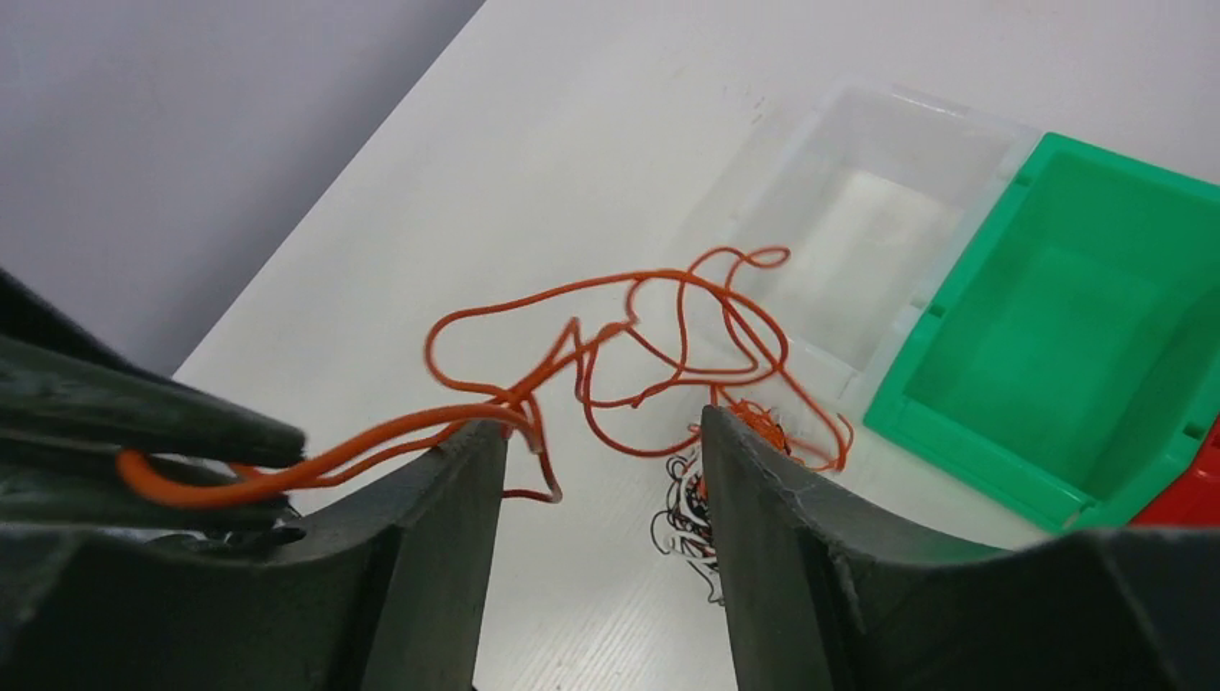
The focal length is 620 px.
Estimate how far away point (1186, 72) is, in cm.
40.6
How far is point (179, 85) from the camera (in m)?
0.495
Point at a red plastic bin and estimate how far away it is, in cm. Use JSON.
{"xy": [1187, 503], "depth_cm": 26.4}
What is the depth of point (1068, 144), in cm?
32.7
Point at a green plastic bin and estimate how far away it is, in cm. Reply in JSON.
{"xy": [1048, 392], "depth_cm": 35.3}
